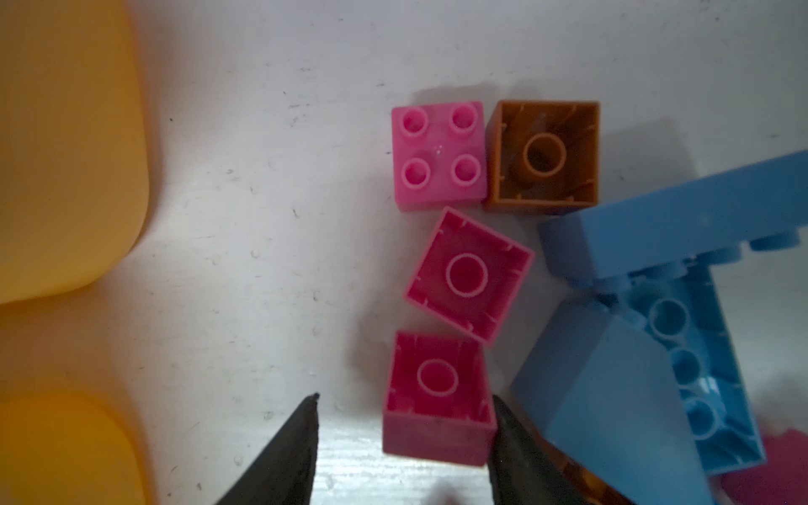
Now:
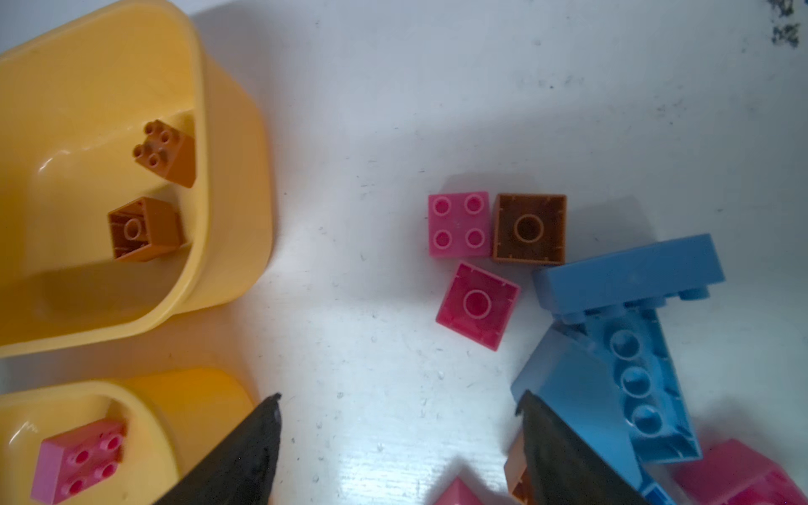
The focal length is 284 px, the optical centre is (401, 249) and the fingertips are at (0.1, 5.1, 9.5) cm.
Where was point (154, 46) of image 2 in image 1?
out of view
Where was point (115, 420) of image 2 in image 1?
out of view
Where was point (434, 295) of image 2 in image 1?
[403, 263]
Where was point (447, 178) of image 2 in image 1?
[417, 94]
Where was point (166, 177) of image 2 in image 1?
out of view
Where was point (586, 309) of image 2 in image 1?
[633, 270]
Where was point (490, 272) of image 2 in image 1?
[481, 228]
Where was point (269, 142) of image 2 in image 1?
[141, 39]
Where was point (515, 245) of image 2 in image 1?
[522, 181]
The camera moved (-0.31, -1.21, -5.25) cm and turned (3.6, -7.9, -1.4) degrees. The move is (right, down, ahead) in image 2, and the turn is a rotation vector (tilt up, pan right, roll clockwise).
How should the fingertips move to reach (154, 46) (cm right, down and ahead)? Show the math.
Same point in image 1: out of view, so can't triangulate
Depth ≈ 16.7 cm
Right of the camera ≈ -14.6 cm
Down from the camera ≈ -11.2 cm
Offset = (right, down, depth) - fingertips = (-14.6, -11.2, 16.7) - (0.1, 5.1, 9.5) = (-14.7, -16.3, 7.2) cm
Would closing now pinch that exact spot? no
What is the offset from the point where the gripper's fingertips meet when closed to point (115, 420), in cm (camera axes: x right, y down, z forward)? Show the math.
Same point in image 1: out of view, so can't triangulate
Depth ≈ 20.0 cm
Right of the camera ≈ -20.2 cm
Down from the camera ≈ 11.3 cm
Offset = (right, down, depth) - fingertips = (-20.2, 11.3, 20.0) - (0.1, 5.1, 9.5) = (-20.3, 6.2, 10.5) cm
Would closing now pinch that exact spot? no
